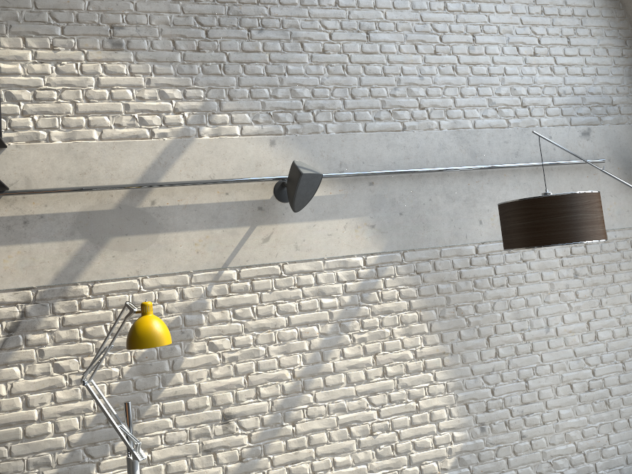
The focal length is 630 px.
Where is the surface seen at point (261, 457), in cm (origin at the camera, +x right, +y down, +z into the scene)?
(-31, 126, 370)

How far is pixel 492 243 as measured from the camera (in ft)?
14.0

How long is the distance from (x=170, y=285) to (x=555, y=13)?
3.41m

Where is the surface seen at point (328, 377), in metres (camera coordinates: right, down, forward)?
(0.08, 0.84, 3.86)

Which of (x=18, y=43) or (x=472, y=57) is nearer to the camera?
(x=18, y=43)

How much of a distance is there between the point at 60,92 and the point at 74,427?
182 centimetres

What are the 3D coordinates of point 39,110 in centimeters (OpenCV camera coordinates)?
(-153, -70, 346)

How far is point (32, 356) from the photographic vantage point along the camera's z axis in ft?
11.1

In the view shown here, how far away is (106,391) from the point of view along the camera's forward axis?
348cm

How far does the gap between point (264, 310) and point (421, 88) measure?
182 centimetres

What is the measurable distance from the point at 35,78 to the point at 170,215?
106 cm

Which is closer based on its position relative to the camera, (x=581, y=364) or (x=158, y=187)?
(x=158, y=187)

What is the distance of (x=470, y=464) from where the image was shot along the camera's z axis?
4.10m

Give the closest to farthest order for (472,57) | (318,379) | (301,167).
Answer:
1. (301,167)
2. (318,379)
3. (472,57)

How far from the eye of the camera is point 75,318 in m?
3.45

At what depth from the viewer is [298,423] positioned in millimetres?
3784

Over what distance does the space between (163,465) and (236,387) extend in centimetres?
55

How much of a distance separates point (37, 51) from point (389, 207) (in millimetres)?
2282

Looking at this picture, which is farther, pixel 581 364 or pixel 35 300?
pixel 581 364

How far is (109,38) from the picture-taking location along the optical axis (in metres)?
3.61

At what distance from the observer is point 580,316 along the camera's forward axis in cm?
445

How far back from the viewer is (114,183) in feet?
11.7

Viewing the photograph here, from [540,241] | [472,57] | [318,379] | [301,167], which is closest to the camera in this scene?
[540,241]
